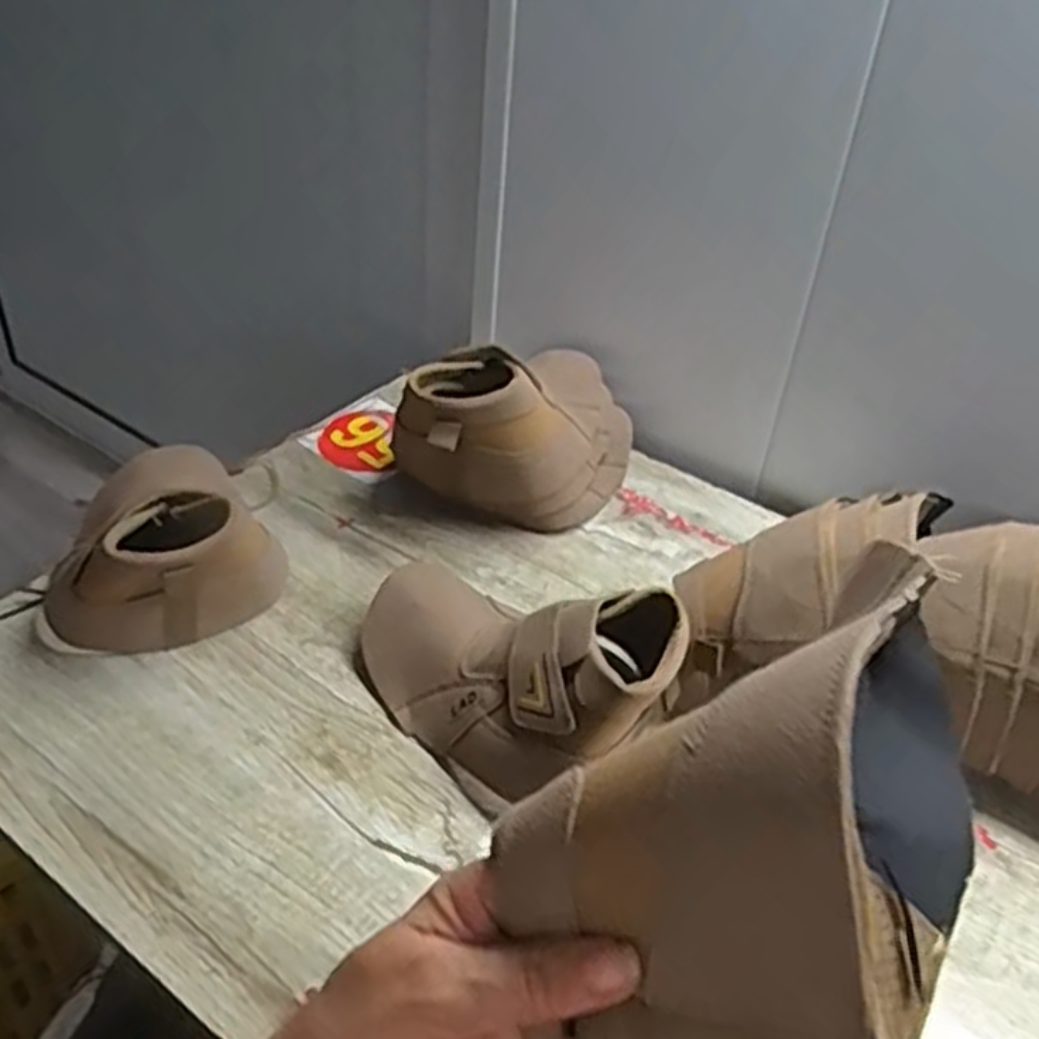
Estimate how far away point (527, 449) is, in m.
0.744
